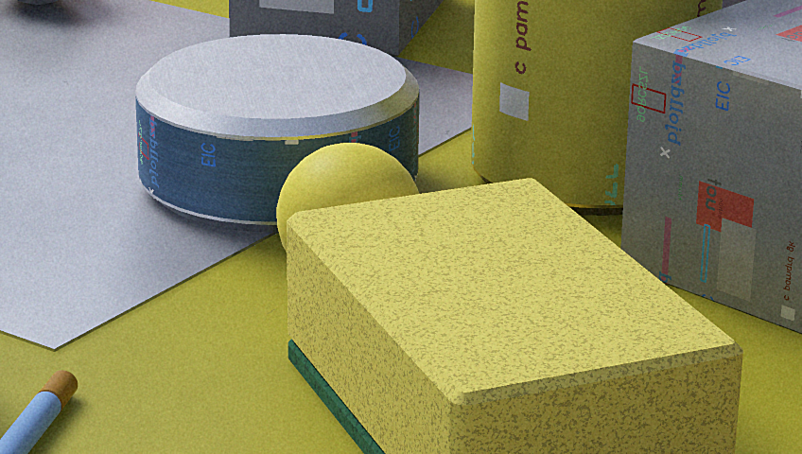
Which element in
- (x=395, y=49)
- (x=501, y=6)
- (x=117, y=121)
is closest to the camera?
(x=501, y=6)

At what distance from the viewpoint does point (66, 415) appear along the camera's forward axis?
1.703 feet

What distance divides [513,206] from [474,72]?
121mm

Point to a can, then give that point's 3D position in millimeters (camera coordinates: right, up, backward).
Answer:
[264,120], at (-39, 30, -607)

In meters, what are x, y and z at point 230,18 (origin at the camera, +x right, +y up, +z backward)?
(-0.062, 0.076, -0.778)

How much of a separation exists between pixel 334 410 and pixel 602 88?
151 millimetres

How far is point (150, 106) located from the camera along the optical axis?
2.048 feet

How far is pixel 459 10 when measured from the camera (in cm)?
82.2

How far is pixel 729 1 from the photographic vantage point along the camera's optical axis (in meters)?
0.72

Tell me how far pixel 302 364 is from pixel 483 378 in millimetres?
95

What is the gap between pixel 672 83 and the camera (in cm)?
57.1

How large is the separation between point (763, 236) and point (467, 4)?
289mm

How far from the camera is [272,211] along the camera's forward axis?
24.16 inches

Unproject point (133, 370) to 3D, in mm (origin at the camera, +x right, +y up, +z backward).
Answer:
(-68, -36, -542)

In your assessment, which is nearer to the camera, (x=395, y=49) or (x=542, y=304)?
(x=542, y=304)

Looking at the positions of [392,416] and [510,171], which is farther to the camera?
[510,171]

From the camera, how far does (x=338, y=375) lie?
511 mm

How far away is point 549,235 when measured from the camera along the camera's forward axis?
52.1cm
